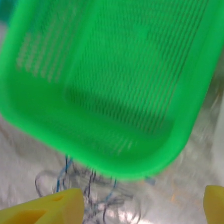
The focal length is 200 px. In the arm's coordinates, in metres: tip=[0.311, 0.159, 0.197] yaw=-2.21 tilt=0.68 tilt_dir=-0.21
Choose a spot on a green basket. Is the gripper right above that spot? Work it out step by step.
Green basket: pixel (121, 75)
Going straight down, the gripper lands at: (186, 168)
Error right in the image ≈ -0.088 m
Error up in the image ≈ 0.138 m
Image right, in the arm's axes = (cos(yaw), sin(yaw)) = (cos(-2.21), sin(-2.21)) = (-0.597, -0.803)
Image up, in the arm's axes = (-sin(yaw), cos(yaw)) = (0.803, -0.597)
Move = error right * image right + error up * image up = -0.088 * (-0.597, -0.803) + 0.138 * (0.803, -0.597) = (0.163, -0.012) m
New position = tip + move = (0.311, 0.159) + (0.163, -0.012) = (0.474, 0.147) m
Distance to move = sqrt(0.163^2 + (-0.012)^2) = 0.163 m
Lined up (within 0.02 m)? 0.163 >= 0.02, so no
